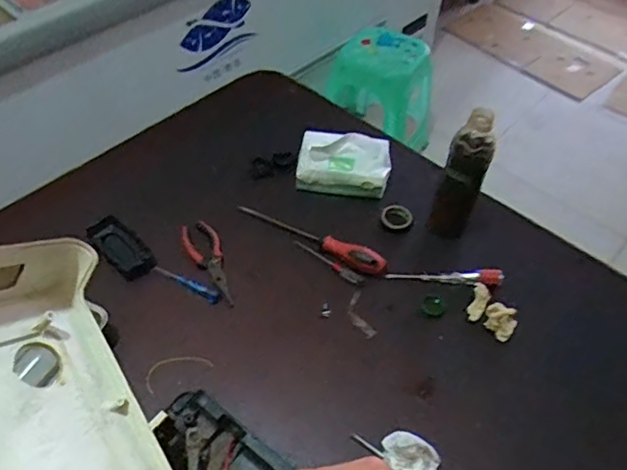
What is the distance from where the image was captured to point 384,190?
2.880 ft

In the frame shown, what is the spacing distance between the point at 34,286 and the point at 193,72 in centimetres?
125.3

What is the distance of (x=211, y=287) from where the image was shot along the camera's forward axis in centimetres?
76.4

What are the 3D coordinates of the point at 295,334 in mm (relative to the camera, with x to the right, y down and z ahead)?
(-25, 136, 754)

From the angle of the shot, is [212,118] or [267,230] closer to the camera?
[267,230]

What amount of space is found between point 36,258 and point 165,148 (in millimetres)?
612

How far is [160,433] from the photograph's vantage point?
1.971 ft

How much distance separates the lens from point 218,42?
1.525 m

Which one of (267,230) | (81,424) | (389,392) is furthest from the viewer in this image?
(267,230)

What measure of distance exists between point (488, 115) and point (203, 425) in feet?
1.673

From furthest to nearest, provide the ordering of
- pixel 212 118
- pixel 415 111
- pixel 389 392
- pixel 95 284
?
pixel 415 111 > pixel 212 118 > pixel 95 284 > pixel 389 392

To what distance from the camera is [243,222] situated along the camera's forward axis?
0.864 m

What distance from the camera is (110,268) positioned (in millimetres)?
778

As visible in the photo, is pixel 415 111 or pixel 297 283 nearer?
pixel 297 283

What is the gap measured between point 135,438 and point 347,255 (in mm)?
456

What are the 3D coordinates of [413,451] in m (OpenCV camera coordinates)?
(0.109, 0.237, 0.600)

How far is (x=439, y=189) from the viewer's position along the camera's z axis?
2.623 ft

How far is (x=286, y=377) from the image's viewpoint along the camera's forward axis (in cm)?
71.4

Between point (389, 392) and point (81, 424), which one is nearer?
point (81, 424)

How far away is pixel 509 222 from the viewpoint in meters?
0.846

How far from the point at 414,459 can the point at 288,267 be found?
0.325 m

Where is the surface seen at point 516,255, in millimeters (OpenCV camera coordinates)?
(324, 33, 873)

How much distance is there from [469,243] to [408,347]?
233mm
